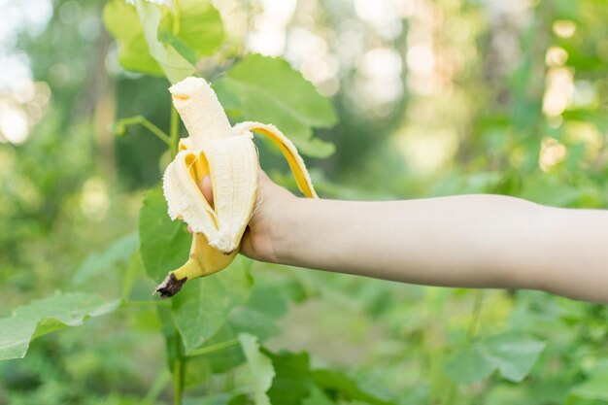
Looking through the camera, the large green leaf @ (278,101) is about 100.5 cm away.
The banana @ (225,180) appears at a camera distance of 76.0 cm.
